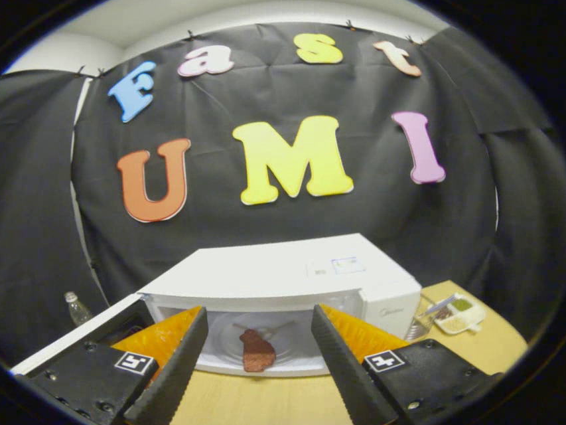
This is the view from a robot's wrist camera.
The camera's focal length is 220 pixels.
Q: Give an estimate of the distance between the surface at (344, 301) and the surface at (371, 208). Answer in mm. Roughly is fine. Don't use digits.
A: Four hundred eighty-three millimetres
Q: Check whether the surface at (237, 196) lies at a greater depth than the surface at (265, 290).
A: Yes
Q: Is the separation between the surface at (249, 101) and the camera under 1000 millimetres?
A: Yes
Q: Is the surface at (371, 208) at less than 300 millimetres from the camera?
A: No
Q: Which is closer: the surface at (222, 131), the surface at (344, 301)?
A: The surface at (344, 301)
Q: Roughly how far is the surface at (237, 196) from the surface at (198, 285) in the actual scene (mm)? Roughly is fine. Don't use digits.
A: Four hundred sixteen millimetres
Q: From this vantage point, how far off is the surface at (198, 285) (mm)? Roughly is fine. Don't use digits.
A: Two hundred eighty-eight millimetres
